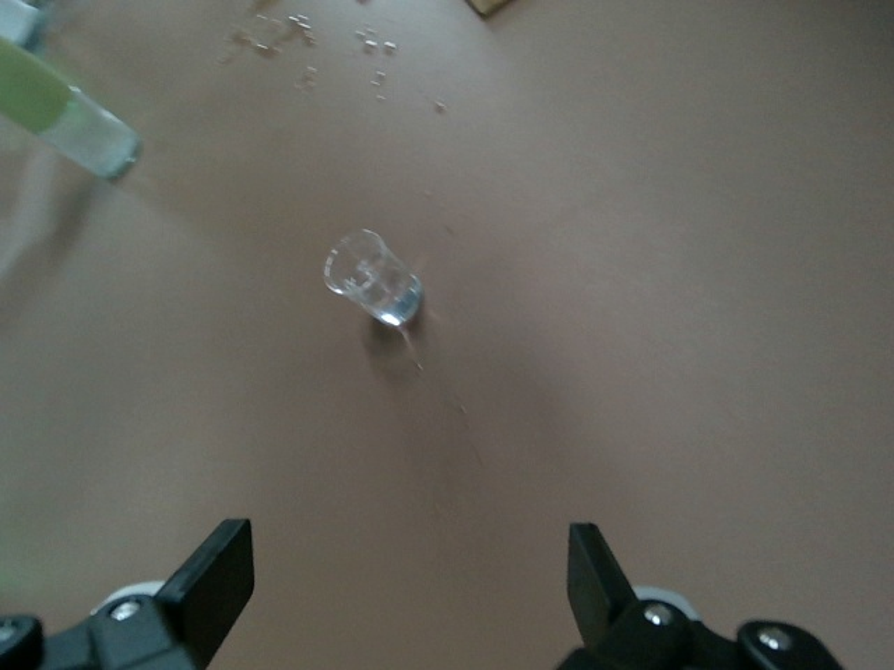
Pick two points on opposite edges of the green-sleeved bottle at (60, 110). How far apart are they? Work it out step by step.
True size ≈ 6.9 cm
Opposite edges: (42, 138), (76, 87)
Size in the image = sqrt((76 - 42)^2 + (138 - 87)^2) = 61 px
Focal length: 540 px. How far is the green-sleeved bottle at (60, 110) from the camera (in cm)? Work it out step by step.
Distance = focal length * true size / size in the image = 540 * 6.9 / 61 = 61.1 cm
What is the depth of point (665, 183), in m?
0.36
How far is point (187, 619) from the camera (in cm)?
11.3
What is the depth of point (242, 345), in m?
0.47
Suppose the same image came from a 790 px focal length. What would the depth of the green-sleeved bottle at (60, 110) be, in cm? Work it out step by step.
Distance = focal length * true size / size in the image = 790 * 6.9 / 61 = 89.4 cm
